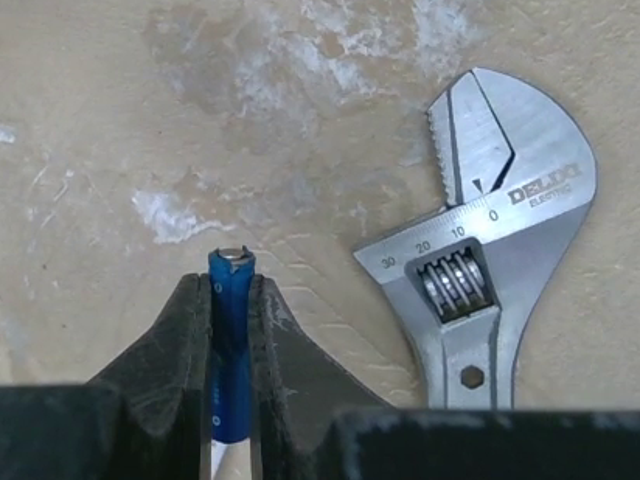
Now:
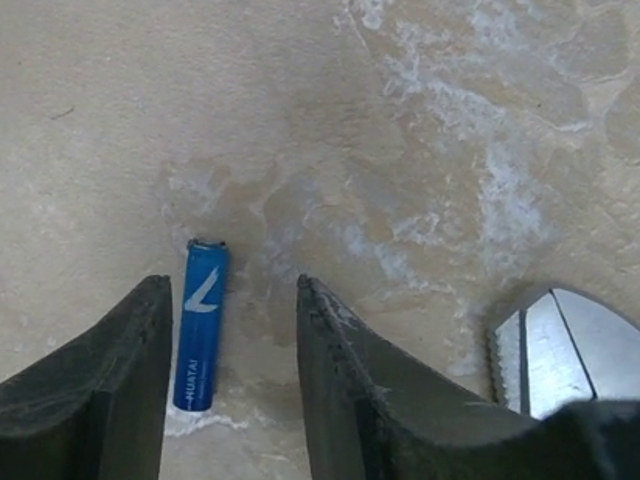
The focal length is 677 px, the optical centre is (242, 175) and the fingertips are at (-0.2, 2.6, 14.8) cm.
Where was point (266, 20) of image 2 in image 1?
out of view
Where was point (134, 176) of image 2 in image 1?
[128, 26]
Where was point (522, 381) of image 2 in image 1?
[454, 153]
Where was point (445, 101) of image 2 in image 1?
out of view
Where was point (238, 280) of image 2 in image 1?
[219, 103]
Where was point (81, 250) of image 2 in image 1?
[89, 93]
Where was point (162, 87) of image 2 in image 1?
out of view
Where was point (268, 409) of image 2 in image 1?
[250, 211]
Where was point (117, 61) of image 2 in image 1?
out of view
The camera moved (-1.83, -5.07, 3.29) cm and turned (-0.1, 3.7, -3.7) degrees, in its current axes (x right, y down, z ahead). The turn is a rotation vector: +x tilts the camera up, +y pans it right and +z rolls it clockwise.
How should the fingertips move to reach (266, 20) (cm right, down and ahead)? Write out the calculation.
In image 1: out of view, so can't triangulate
Estimated depth ≈ 17.3 cm
Right of the camera = (x − centre x) × depth / focal length = (266 − 242) × 17.3 / 677 = 0.6 cm
Down from the camera = (y − centre y) × depth / focal length = (20 − 175) × 17.3 / 677 = -4.0 cm
From the fingertips = (right, down, depth) − fingertips = (0.6, -4.0, 17.3) − (-0.2, 2.6, 14.8) = (0.8, -6.6, 2.5) cm
Between the fingers? no
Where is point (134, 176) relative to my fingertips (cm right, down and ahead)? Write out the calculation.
In image 1: (128, 26)
Lens distortion: small
Without the rotation = (128, 26) rotated by (0.1, -3.7, 3.7) degrees = (93, 14)
Parallax in y = 14 − 176 = -162 px
Pixels from centre = 14 − 175 = -161 px
Depth = (focal length × move down − pixels from centre × move ahead) / parallax = (677 × (-5.07) − (-161) × 3.29) / (-162) = (-3432.39 − (-529.69)) / (-162) = -2902.7 / (-162) = 17.9 cm
Right of the camera = (x − centre x) × depth / focal length = (134 − 242) × 17.9 / 677 = -2.9 cm
Down from the camera = (y − centre y) × depth / focal length = (176 − 175) × 17.9 / 677 = 0.0 cm
From the fingertips = (right, down, depth) − fingertips = (-2.9, 0.0, 17.9) − (-0.2, 2.6, 14.8) = (-2.7, -2.6, 3.1) cm
Between the fingers? no
